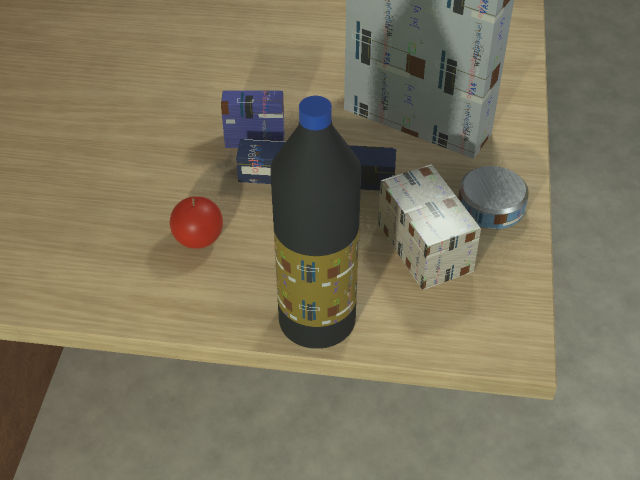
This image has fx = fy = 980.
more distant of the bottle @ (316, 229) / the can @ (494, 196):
The can.
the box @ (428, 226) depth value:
1111 millimetres.
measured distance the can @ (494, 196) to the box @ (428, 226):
134 millimetres.
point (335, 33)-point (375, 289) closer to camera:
Point (375, 289).
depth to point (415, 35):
1213 millimetres.
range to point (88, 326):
1113 millimetres.
